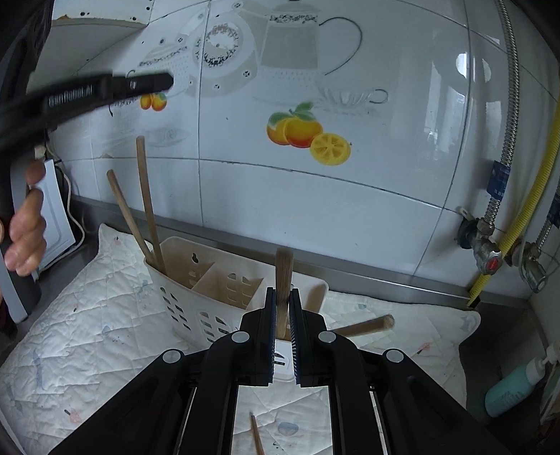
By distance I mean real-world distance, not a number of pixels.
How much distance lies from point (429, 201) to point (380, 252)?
0.312ft

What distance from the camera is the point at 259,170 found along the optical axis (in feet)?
0.886

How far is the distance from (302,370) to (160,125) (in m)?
0.350

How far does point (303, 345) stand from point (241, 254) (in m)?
0.241

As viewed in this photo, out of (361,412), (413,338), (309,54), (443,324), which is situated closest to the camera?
(361,412)

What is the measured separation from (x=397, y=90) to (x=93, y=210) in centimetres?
65.4

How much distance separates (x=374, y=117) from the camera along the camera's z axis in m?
0.201

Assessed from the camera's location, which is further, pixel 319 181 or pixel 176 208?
pixel 176 208

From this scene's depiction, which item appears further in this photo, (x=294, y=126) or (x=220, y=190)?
(x=220, y=190)

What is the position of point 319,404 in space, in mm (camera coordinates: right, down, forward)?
(50, 219, 206)

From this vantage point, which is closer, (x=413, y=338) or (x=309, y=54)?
(x=309, y=54)

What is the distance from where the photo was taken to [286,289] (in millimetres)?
118

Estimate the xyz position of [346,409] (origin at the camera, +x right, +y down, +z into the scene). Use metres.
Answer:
(0.018, 0.049, 0.042)

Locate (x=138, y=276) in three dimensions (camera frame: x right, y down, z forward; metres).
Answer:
(-0.277, 0.091, 0.361)

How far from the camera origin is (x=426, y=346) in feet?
0.867

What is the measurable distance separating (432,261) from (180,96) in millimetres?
418

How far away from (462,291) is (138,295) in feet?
1.777

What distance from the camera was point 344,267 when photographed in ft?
0.936

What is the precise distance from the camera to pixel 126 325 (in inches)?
10.47

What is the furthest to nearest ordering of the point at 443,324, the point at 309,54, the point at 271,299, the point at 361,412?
the point at 443,324 → the point at 309,54 → the point at 271,299 → the point at 361,412

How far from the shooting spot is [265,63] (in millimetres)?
203

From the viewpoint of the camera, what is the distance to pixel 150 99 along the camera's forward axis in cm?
25.7

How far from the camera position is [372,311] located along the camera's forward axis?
270 millimetres
